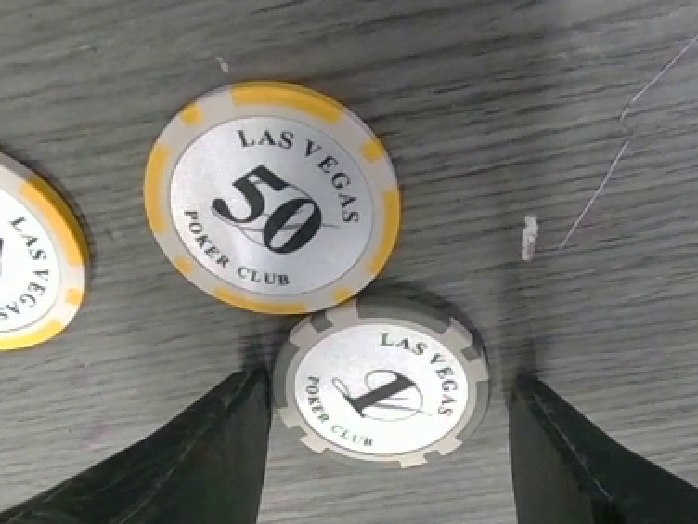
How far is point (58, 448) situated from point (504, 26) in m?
0.119

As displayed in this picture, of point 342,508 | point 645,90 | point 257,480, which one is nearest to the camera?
point 645,90

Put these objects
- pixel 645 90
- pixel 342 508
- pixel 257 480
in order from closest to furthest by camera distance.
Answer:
1. pixel 645 90
2. pixel 257 480
3. pixel 342 508

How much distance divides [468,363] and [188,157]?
5.8cm

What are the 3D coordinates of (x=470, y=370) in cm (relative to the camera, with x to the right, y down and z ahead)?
(2.2, 1.9, 14.0)

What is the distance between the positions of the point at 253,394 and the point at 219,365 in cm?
1.6

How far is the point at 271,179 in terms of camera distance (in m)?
0.124

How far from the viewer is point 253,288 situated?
0.444ft

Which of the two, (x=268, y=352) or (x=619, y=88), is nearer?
(x=619, y=88)

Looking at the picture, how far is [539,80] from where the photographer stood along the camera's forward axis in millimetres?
115

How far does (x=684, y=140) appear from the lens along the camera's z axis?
0.388 feet

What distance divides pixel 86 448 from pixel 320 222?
0.246 feet

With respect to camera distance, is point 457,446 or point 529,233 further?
point 457,446

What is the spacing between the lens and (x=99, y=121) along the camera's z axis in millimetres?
125

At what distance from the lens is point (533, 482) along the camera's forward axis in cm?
11.6

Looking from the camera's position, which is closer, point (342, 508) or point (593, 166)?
point (593, 166)

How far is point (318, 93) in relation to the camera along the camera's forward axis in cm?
11.9

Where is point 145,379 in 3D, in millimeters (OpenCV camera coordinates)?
(-38, 22, 153)

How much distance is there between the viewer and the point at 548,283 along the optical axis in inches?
5.26

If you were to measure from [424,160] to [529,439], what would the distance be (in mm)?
45

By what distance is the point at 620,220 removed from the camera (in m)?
0.126

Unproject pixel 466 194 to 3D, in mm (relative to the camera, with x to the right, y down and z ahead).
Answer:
(19, -11, 126)

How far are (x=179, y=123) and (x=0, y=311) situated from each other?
0.050m
